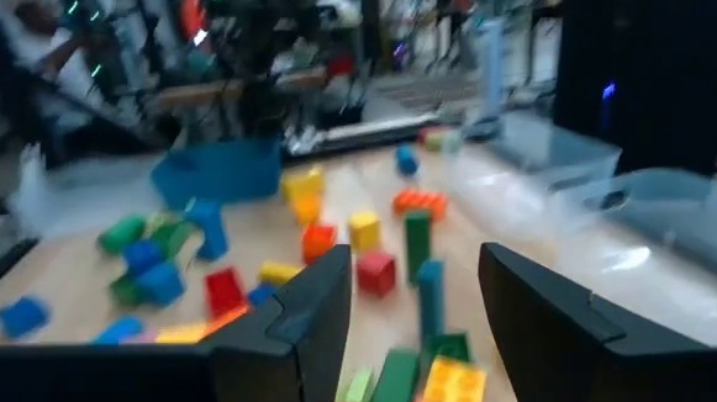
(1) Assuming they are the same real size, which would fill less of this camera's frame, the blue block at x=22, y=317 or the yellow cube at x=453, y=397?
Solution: the blue block
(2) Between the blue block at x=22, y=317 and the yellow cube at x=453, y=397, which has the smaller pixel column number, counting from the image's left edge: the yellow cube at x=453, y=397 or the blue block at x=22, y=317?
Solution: the blue block
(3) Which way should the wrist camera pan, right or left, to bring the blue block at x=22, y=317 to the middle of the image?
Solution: left
